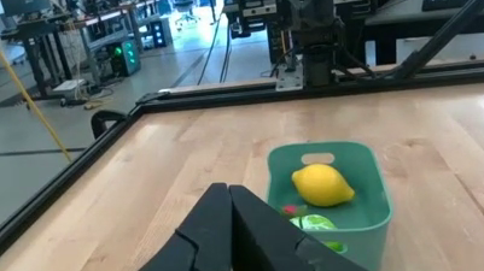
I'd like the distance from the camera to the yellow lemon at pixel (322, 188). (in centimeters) 38.8 cm.
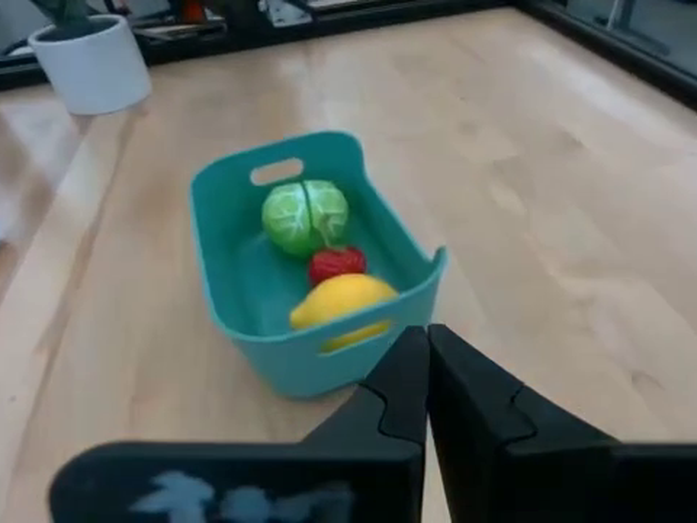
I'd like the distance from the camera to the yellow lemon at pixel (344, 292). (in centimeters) 21.7 cm.
